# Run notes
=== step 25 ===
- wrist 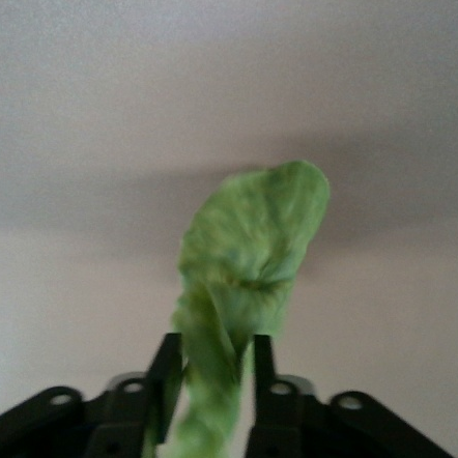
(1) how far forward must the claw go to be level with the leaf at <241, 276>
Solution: The remaining forward travel before the fingers are even with the leaf at <241, 276> is 8 mm.
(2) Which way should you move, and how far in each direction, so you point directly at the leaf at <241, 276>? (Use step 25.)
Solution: Pointing the fingers straight at the leaf at <241, 276> calls for a shift of 10 mm right and 37 mm up.
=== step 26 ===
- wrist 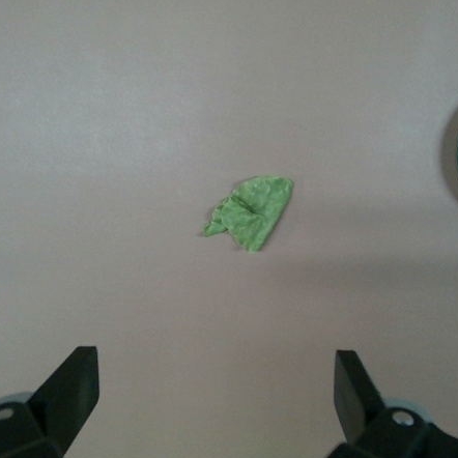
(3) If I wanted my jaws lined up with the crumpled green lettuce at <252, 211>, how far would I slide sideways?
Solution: The horizontal offset in the image from the tool tip to the crumpled green lettuce at <252, 211> is 23 mm right.
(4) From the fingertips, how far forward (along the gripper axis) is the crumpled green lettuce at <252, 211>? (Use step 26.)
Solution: Projected onto the approach axis, the distance from the fingertips to the crumpled green lettuce at <252, 211> comes to 414 mm.
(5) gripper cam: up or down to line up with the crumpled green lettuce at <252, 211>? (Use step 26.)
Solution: For the fingers to point right at the crumpled green lettuce at <252, 211>, the wrist-cam view says move up.
